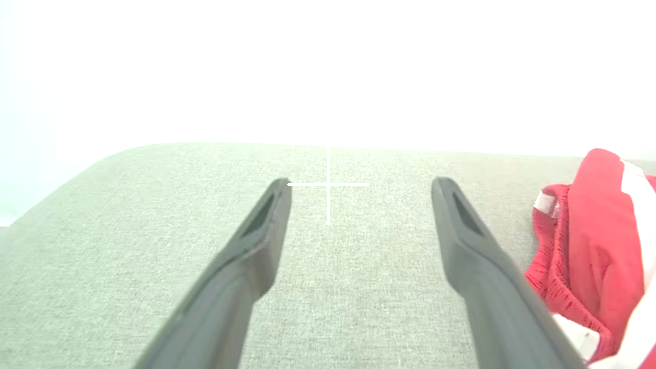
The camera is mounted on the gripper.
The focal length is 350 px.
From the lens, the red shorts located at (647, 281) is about 7.0 inches away.
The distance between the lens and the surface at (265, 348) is 8.6 inches.
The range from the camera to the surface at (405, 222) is 12.2 inches.
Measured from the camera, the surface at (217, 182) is 15.2 inches away.
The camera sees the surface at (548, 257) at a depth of 10.0 inches.
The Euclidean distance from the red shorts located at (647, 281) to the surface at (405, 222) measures 6.8 inches.
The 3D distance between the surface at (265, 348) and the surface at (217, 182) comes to 8.4 inches.
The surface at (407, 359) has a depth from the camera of 8.2 inches.
